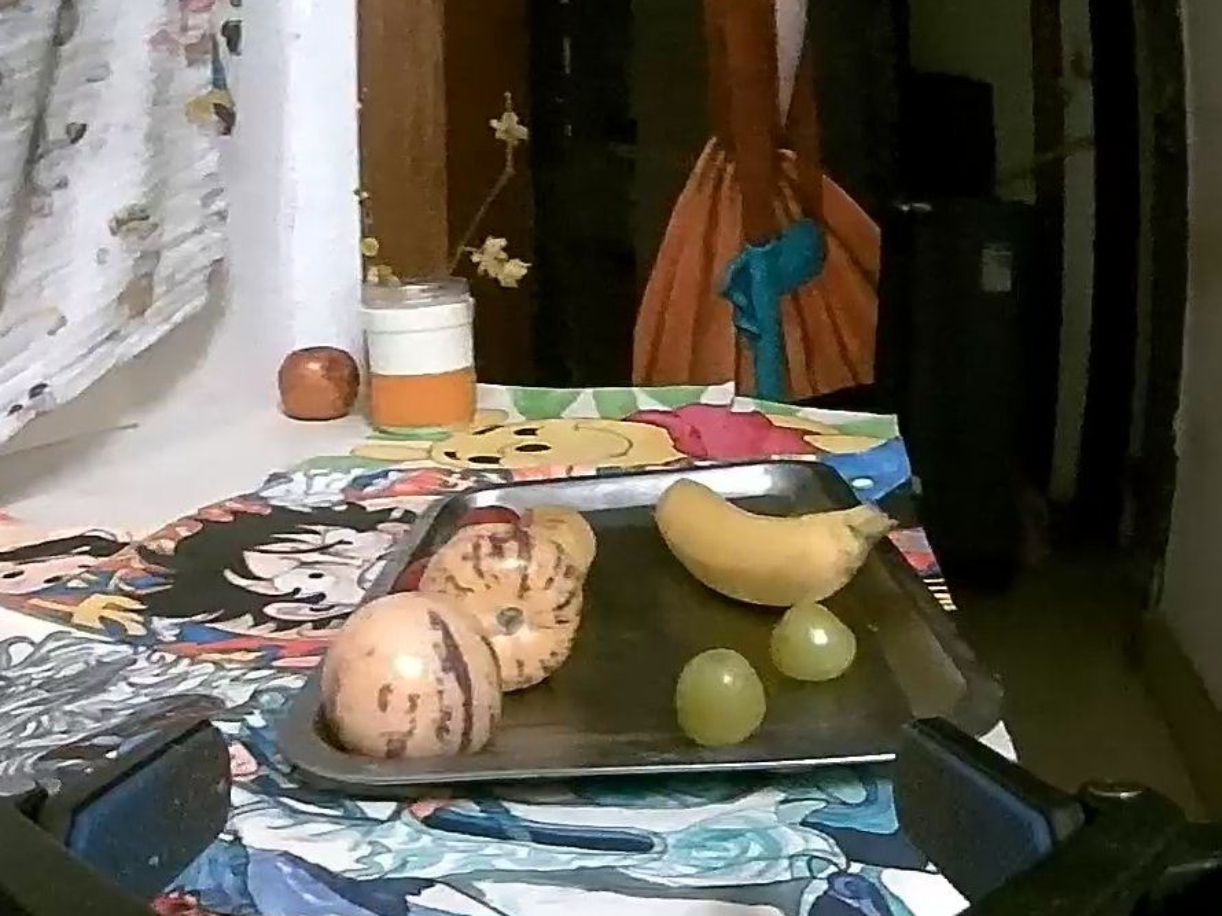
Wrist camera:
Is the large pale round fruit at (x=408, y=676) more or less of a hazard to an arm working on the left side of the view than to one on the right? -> More.
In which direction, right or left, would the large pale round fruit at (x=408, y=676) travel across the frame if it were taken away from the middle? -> Left.
